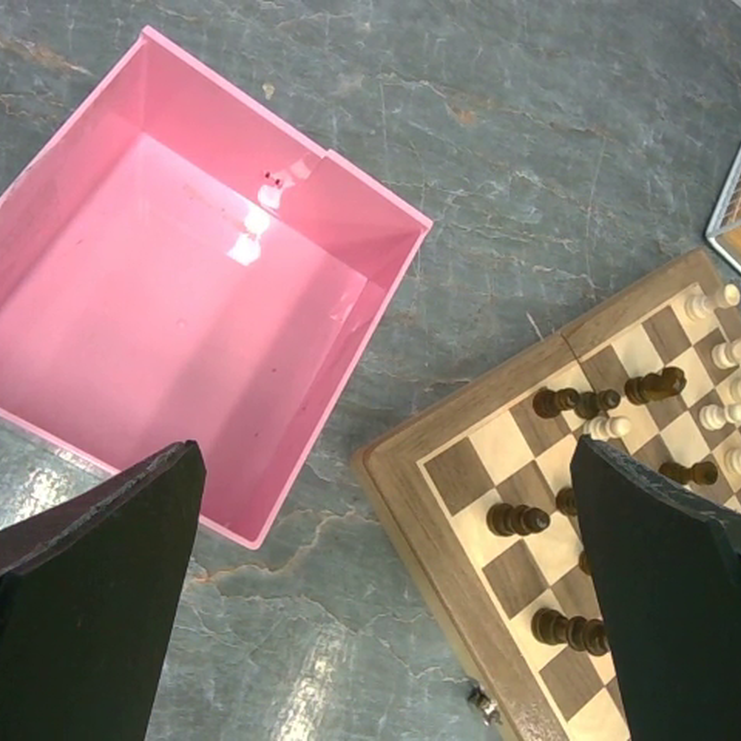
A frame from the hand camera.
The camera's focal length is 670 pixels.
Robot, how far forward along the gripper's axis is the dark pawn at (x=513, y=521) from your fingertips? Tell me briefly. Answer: Estimated 0.070 metres.
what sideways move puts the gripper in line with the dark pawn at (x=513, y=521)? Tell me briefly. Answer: Close to 0.060 metres right.
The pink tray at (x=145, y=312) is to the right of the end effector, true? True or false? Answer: False.
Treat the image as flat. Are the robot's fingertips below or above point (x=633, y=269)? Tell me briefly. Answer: In the image, the robot's fingertips are below point (x=633, y=269).
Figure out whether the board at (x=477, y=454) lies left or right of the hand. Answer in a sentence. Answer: I'm going with right.
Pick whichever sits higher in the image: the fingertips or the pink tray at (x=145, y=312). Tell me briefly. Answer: The pink tray at (x=145, y=312) is higher in the image.
